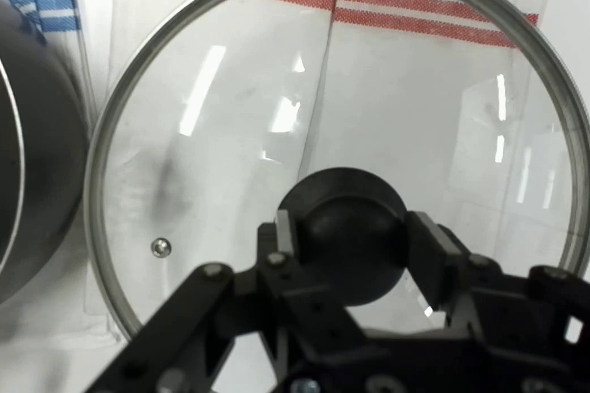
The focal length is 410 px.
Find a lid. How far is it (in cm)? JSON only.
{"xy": [403, 83], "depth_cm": 29.5}
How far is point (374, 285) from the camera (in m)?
0.159
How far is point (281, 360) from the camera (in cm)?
11.0
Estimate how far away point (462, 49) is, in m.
0.292
